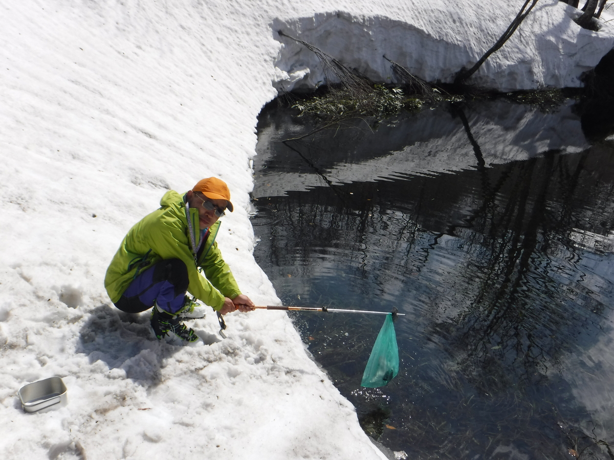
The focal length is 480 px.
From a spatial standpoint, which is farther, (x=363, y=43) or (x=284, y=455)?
(x=363, y=43)

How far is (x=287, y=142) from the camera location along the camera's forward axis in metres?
11.9

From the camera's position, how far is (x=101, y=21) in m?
9.80

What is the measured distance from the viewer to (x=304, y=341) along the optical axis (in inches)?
199

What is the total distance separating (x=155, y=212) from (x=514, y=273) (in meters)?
5.59

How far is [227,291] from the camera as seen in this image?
3.74m

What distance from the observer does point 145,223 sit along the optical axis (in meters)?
3.36

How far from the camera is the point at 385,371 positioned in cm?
441

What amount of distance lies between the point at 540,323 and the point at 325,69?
11721 mm

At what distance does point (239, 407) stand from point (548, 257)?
6.14 m

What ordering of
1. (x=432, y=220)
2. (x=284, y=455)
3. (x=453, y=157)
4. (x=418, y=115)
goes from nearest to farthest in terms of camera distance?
1. (x=284, y=455)
2. (x=432, y=220)
3. (x=453, y=157)
4. (x=418, y=115)

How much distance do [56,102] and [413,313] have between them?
5618 mm

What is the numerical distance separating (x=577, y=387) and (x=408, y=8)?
53.3ft

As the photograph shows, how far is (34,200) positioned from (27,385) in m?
2.32

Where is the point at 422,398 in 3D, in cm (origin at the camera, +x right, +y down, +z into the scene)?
(111, 162, 457)

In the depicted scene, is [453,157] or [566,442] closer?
[566,442]

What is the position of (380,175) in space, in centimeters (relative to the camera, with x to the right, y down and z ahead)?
(163, -122, 1063)

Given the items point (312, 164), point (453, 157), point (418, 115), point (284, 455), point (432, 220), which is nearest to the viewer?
point (284, 455)

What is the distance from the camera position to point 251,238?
257 inches

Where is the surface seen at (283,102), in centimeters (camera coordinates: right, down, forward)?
(-72, -392, 1473)

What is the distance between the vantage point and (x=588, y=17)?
22.9 m

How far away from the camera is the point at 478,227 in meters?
8.61

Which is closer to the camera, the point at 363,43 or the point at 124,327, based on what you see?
the point at 124,327
